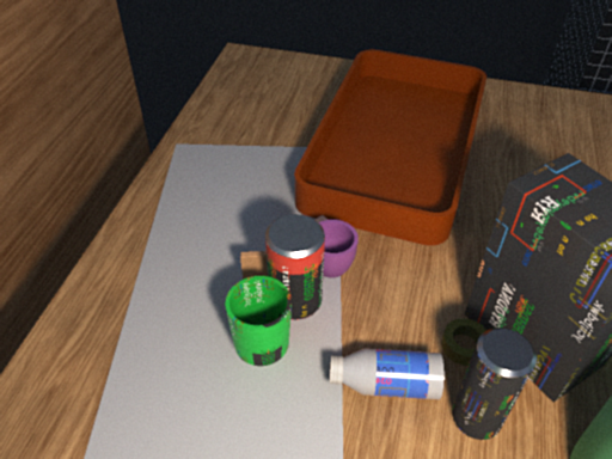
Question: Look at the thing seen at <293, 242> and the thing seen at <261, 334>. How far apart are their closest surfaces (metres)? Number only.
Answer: 0.005

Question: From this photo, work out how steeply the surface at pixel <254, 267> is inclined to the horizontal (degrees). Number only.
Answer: 90

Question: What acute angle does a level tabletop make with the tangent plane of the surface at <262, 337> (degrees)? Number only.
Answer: 88

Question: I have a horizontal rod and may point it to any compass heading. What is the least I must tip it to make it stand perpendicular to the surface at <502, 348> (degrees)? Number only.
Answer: 90

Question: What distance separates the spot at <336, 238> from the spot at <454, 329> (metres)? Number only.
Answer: 0.190

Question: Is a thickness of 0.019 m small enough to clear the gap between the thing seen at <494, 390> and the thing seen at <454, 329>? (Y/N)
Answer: Y

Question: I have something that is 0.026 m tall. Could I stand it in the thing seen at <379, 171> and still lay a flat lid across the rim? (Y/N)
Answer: Y

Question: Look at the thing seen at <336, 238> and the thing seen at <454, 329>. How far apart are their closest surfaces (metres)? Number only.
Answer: 0.139

